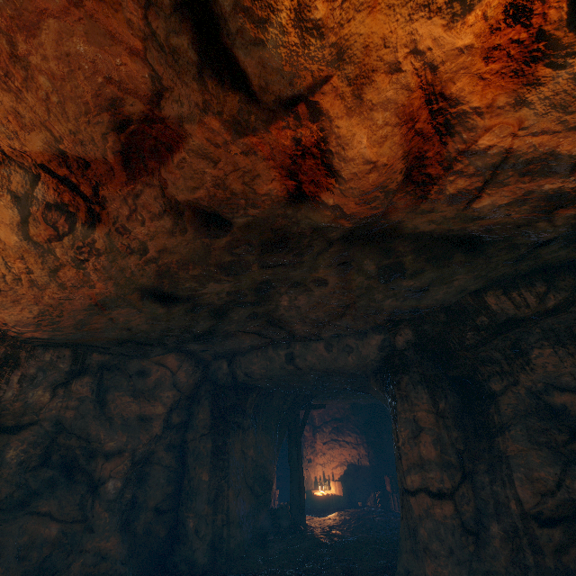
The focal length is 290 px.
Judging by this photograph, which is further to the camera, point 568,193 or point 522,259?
point 522,259

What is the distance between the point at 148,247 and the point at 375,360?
20.4 feet

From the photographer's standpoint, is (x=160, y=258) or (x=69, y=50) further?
(x=160, y=258)

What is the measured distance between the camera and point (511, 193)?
3062mm

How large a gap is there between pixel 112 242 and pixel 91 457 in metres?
6.37

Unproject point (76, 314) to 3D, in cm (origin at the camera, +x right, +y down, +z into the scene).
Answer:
(-338, 42, 459)

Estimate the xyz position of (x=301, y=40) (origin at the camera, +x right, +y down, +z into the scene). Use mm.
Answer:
(76, -1435, 1667)

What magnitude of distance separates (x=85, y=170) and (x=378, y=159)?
3.00m

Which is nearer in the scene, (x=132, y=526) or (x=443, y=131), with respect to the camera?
(x=443, y=131)

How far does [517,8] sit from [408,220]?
216cm

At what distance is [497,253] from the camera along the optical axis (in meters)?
4.55

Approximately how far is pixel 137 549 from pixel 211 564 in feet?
6.19

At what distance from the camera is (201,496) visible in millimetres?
7855

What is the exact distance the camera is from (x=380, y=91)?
2.18 meters

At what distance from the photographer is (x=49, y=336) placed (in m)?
5.25

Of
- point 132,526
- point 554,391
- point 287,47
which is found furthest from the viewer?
point 132,526

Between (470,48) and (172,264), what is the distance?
377 centimetres

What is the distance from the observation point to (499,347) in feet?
19.8

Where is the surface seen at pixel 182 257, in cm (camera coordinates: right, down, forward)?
(-144, -41, 392)

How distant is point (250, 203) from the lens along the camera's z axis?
293 cm

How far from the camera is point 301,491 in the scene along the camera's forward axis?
11.1 meters

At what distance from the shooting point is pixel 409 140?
2.54 metres

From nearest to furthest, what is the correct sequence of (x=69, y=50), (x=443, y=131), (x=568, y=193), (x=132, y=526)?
(x=69, y=50) → (x=443, y=131) → (x=568, y=193) → (x=132, y=526)
